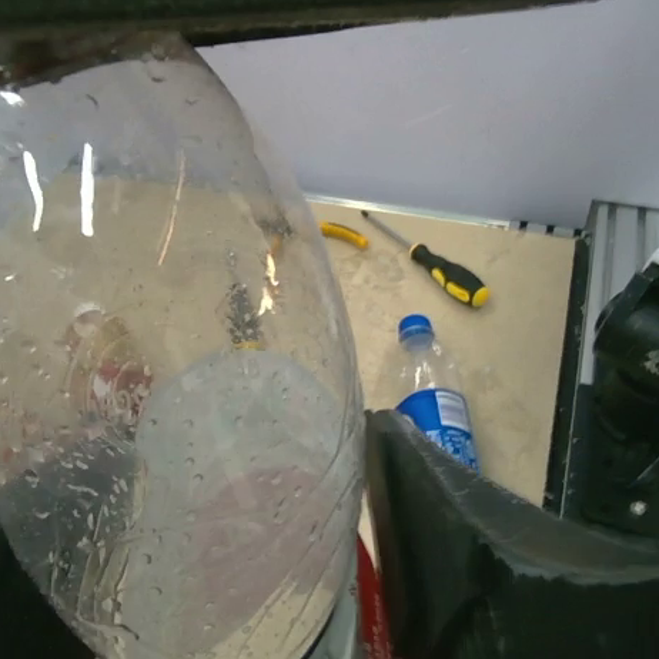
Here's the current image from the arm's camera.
If someone wants to set a spoon beside the bottle at (431, 398) on the same side as the gripper, which side, right or left, in the camera's view should they use?
left
Would moving the gripper right in the camera's view bring it closer to the cap at (414, 324)?
yes
